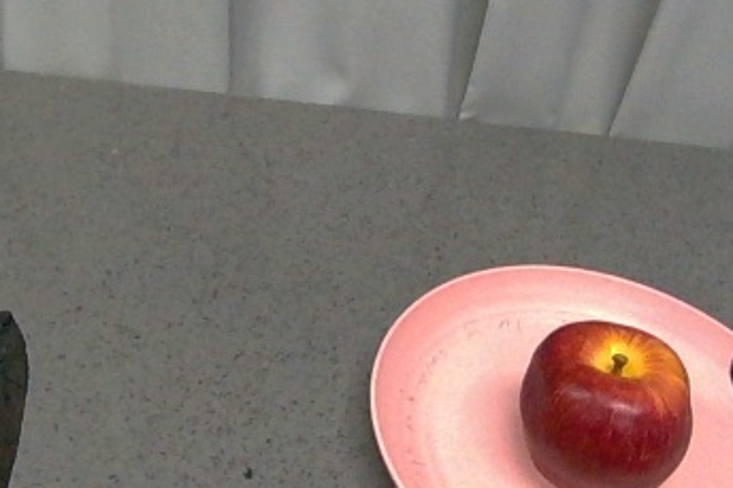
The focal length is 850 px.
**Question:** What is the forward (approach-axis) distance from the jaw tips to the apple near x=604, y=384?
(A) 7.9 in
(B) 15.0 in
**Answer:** (A) 7.9 in

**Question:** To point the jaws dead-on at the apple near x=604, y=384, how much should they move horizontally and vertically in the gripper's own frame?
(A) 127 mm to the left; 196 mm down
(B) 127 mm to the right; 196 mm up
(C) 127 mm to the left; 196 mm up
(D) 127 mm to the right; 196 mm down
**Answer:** (D) 127 mm to the right; 196 mm down

